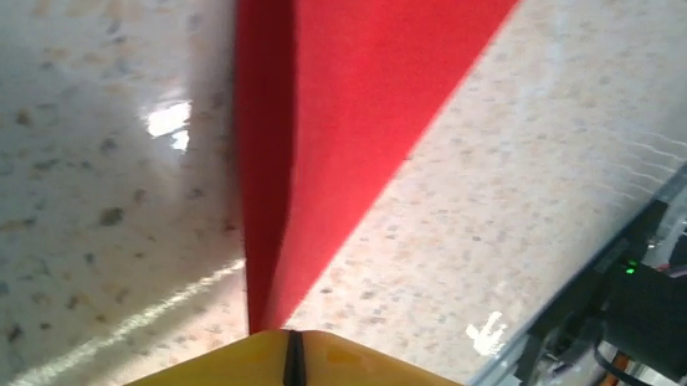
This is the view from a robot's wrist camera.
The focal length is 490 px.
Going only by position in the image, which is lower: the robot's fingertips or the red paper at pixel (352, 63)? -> The robot's fingertips.
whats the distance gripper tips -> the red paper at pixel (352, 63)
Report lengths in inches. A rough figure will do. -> 2 inches.
